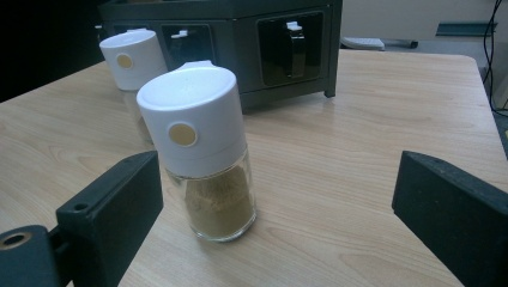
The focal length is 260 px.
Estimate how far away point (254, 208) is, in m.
0.218
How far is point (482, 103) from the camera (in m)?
0.337
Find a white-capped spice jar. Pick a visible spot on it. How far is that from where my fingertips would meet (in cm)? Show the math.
Where the fingertips would meet: pixel (274, 159), depth ≈ 11.2 cm
White-capped spice jar: pixel (200, 148), depth ≈ 15.0 cm
Forward = object depth - fingertip depth = 15.0 - 11.2 = 3.8 cm
Right of the fingertips ≈ -3.9 cm
Down from the fingertips ≈ -0.4 cm
Straight-line distance = √(forward² + right² + down²) = √(3.8² + (-3.9)² + (-0.4)²) = 5.5 cm
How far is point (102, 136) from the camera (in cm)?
39.0
